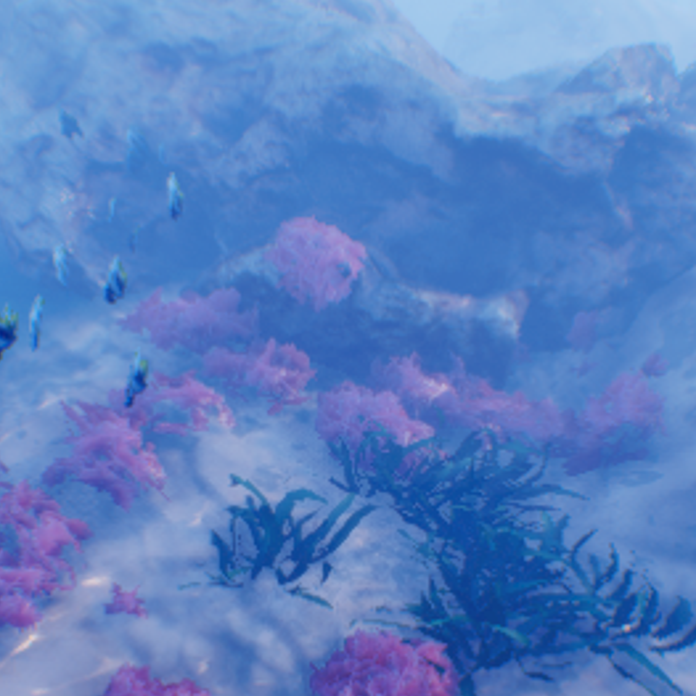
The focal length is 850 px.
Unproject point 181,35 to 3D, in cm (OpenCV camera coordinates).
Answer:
(-278, -499, 1506)

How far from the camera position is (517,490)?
32.4 feet

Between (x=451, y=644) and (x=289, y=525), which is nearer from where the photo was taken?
(x=451, y=644)

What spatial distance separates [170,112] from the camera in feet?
46.7

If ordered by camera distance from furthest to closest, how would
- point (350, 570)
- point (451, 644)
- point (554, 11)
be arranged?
1. point (554, 11)
2. point (350, 570)
3. point (451, 644)

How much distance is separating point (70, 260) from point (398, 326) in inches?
200

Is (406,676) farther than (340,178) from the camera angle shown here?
No

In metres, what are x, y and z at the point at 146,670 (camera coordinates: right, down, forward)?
(-1.75, 2.82, 6.96)

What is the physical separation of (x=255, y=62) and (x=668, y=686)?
1152 centimetres

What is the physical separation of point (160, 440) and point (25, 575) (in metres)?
2.68

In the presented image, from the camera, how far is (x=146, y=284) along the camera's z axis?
527 inches

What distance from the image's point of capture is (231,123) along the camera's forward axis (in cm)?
1453

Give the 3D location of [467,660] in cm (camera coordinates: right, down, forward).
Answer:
(112, 296, 761)

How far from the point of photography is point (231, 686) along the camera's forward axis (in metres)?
7.24

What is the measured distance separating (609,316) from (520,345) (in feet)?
4.40

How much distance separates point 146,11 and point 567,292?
28.2 feet

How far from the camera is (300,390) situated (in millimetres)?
11409

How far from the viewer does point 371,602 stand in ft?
27.3

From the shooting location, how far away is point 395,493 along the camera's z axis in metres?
9.41

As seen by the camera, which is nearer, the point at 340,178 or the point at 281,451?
the point at 281,451

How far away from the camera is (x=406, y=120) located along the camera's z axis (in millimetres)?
13368

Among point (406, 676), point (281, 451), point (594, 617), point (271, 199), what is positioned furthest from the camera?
point (271, 199)

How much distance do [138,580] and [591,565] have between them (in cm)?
483
